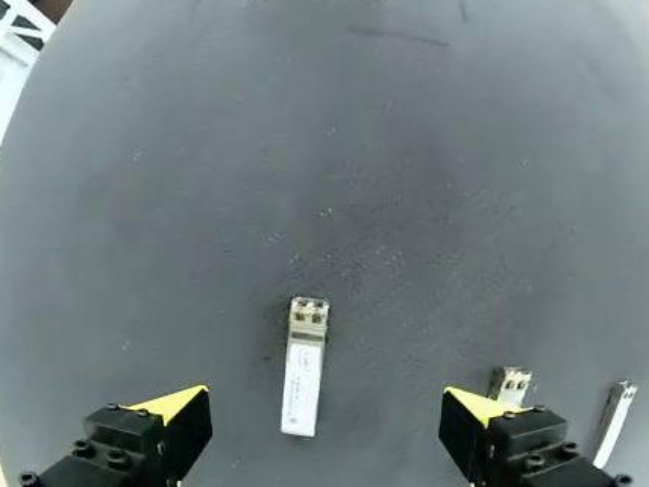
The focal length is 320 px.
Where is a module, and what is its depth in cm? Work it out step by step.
Position in the image: (302, 387)
Opposite edges: (286, 365), (322, 369)
Span in the image = sqrt((322 - 286)^2 + (369 - 365)^2) = 36 px
Actual span ≈ 1.4 cm
Distance = focal length * actual span / span in the image = 320 * 1.4 / 36 = 12.4 cm
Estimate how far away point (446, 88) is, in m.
0.128
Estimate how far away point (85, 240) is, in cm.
13.5
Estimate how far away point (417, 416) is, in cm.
12.5
